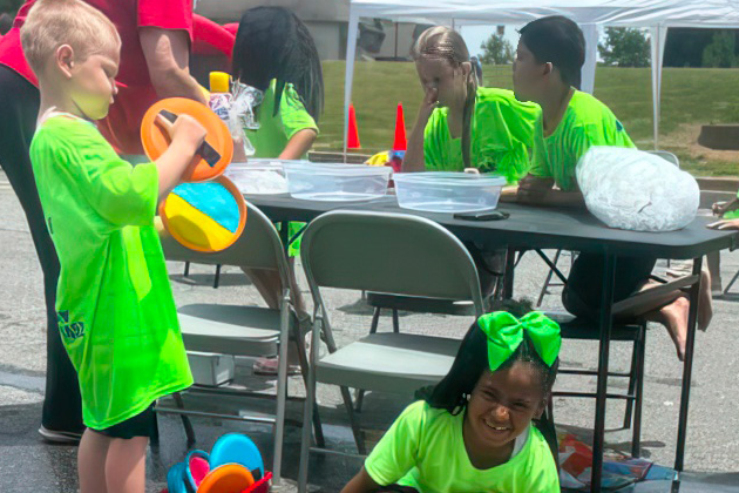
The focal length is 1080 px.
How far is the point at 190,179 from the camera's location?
2.97 metres

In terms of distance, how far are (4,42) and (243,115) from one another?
5.94 ft

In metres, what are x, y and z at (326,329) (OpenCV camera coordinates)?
(-0.15, 0.28, 3.73)

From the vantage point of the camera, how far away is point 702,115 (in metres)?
26.6

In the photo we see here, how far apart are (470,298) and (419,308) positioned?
137 centimetres

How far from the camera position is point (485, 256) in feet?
14.5

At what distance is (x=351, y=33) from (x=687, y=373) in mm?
11123

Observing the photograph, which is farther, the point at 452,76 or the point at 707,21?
the point at 707,21

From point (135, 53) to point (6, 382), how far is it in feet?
6.25

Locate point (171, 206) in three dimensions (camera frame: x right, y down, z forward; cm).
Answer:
(-55, -11, 306)

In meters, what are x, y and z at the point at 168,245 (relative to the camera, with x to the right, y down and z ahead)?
(-0.69, 0.00, 3.78)

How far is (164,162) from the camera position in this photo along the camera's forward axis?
2830 mm

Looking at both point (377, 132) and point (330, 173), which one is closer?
point (330, 173)

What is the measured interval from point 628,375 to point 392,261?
4.46 ft

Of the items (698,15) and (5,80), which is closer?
(5,80)

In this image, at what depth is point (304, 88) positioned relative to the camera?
585 cm

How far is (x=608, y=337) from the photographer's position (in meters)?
3.14

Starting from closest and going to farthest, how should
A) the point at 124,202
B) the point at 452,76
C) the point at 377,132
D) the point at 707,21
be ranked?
the point at 124,202 → the point at 452,76 → the point at 707,21 → the point at 377,132

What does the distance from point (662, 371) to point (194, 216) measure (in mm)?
3075

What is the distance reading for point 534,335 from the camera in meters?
2.58

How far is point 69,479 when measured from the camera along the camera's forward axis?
3.65 m

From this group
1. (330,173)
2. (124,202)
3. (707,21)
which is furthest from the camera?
(707,21)

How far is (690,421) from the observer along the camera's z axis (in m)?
4.47
